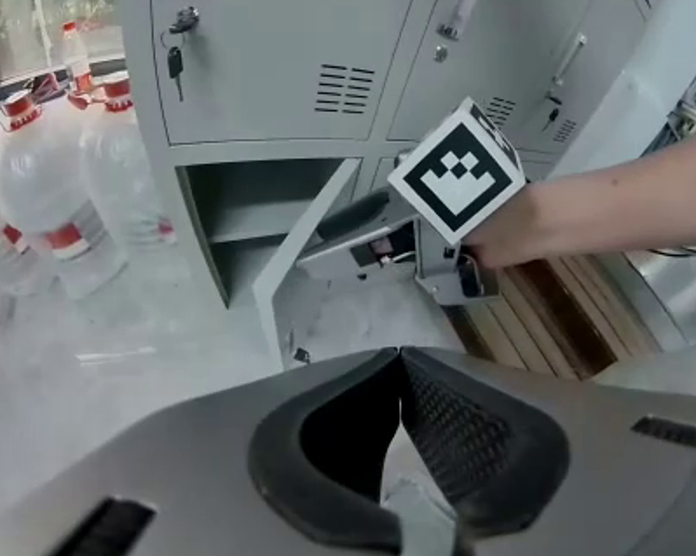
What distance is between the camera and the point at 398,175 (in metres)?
0.15

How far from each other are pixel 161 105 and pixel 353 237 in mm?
244

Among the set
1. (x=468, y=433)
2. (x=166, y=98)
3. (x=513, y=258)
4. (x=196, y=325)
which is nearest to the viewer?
(x=468, y=433)

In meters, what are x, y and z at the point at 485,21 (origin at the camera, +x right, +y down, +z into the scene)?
(0.166, -0.320, 0.204)

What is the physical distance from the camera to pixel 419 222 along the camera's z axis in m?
0.17

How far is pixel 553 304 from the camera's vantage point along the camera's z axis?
716 mm

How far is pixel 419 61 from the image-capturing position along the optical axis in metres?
0.24

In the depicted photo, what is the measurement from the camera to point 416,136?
13.80 inches

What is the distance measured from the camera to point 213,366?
612mm

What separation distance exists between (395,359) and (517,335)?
75.7 cm

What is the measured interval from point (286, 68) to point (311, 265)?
207 millimetres

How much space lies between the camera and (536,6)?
180 mm

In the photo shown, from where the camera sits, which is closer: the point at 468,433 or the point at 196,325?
the point at 468,433

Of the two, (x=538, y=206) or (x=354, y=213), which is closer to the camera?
(x=538, y=206)

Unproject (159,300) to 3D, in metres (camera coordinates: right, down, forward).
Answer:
(-0.485, 0.074, 0.636)

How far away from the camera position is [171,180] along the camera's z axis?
0.955ft

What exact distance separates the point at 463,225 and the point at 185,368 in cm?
68.9

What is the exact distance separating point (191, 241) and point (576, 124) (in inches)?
33.50

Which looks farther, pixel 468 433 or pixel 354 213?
pixel 354 213

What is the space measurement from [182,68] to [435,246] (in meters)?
0.27

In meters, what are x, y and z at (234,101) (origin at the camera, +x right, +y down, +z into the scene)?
(-0.129, -0.181, 0.237)

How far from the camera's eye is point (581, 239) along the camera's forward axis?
0.480ft

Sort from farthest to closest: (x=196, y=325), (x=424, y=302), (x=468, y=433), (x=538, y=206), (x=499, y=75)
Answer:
(x=424, y=302) → (x=196, y=325) → (x=499, y=75) → (x=538, y=206) → (x=468, y=433)
